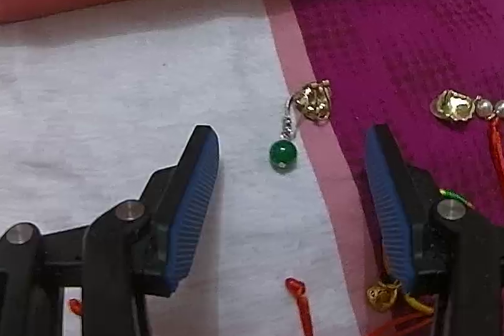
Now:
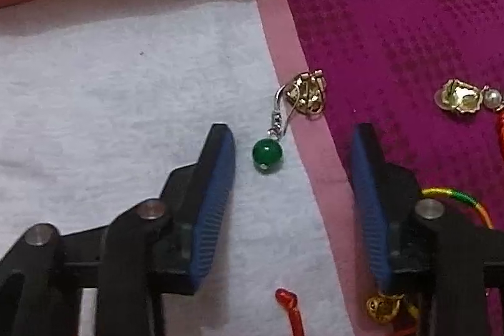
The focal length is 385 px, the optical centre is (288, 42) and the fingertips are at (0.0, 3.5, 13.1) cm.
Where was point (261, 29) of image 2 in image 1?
[272, 43]
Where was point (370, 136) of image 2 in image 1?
[387, 139]
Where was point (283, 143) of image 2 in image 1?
[295, 145]
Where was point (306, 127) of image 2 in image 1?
[314, 131]
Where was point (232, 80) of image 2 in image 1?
[246, 89]
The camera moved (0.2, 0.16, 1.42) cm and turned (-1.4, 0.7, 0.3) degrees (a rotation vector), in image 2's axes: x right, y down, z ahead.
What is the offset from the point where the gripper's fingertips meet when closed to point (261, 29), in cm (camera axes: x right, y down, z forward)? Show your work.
Match in image 1: (272, 43)
Lens distortion: small
Corrected for the turn = (272, 43) rotated by (1.4, -0.7, -0.3) degrees = (267, 34)
Disparity in x = 267 - 261 = 6 px, too small to triangulate
Depth by eye ~ 14.6 cm
Right of the camera = (x - centre x) * depth / focal length = (261 - 288) * 14.6 / 385 = -1.0 cm
Down from the camera = (y - centre y) * depth / focal length = (29 - 42) * 14.6 / 385 = -0.5 cm
From the fingertips = (right, down, depth) - fingertips = (-1.0, -0.5, 14.6) - (0.0, 3.5, 13.1) = (-1.0, -4.0, 1.5) cm
If I closed now, would that point be between the fingertips? no
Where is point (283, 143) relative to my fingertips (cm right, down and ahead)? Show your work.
Match in image 1: (295, 145)
Lens distortion: small
Corrected for the turn = (295, 145) rotated by (1.4, -0.7, -0.3) degrees = (291, 135)
Disparity in x = 291 - 283 = 8 px, too small to triangulate
Depth by eye ~ 12.2 cm
Right of the camera = (x - centre x) * depth / focal length = (283 - 288) * 12.2 / 385 = -0.2 cm
Down from the camera = (y - centre y) * depth / focal length = (143 - 42) * 12.2 / 385 = 3.2 cm
From the fingertips = (right, down, depth) - fingertips = (-0.2, 3.2, 12.2) - (0.0, 3.5, 13.1) = (-0.2, -0.3, -0.9) cm
If I closed now, would that point be between the fingertips? yes
